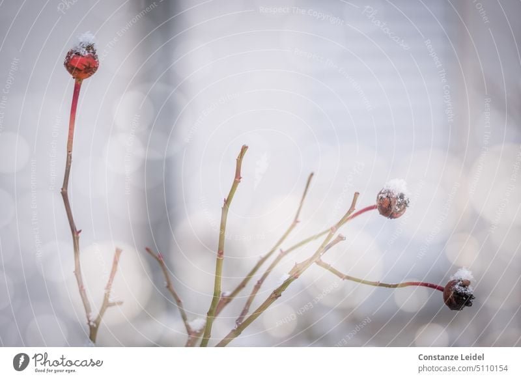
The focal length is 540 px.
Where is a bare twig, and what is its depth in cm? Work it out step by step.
Position in the image: (69, 210)
Edges: (75, 81), (92, 340)
Span in pixels = √((92 − 75)² + (340 − 81)²) = 260 px
Physical span ≈ 10.0 cm
Depth = focal length × physical span / span in pixels = 540 × 10.0 / 260 = 20.8 cm
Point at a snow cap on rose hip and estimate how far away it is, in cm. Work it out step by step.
Position in the image: (82, 58)
Edges: (77, 79), (88, 32)
Span in pixels = √((88 − 77)² + (79 − 32)²) = 48 px
Physical span ≈ 1.8 cm
Depth = focal length × physical span / span in pixels = 540 × 1.8 / 48 = 20.2 cm
